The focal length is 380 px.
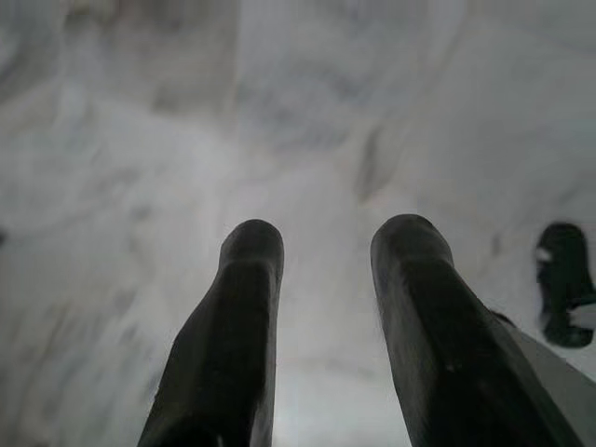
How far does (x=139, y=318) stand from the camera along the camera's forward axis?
0.660 metres

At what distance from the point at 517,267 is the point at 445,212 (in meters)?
0.135

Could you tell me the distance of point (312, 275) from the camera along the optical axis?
60.9cm

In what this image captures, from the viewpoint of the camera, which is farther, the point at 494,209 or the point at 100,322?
the point at 100,322

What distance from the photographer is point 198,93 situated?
60.6 centimetres

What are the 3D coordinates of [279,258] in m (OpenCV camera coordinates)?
(-0.005, 0.009, 0.091)

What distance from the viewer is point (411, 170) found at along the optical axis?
58.0cm

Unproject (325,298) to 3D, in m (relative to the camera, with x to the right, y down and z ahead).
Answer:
(0.039, 0.122, 0.609)

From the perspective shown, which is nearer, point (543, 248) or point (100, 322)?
point (543, 248)

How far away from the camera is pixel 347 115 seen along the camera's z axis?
0.584m

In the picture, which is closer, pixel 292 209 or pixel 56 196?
pixel 292 209

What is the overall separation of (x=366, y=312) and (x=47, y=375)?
67.7 cm

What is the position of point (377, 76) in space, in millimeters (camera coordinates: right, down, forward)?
(117, -225, 575)

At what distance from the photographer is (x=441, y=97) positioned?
56.6cm

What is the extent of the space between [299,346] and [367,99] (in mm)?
409

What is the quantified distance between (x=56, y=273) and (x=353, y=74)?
67.9 centimetres

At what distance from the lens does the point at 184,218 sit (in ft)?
2.041

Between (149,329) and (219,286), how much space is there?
660 mm

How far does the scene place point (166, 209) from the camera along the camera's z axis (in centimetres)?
63.0

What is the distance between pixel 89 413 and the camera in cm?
74.6

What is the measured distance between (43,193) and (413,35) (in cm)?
76.1
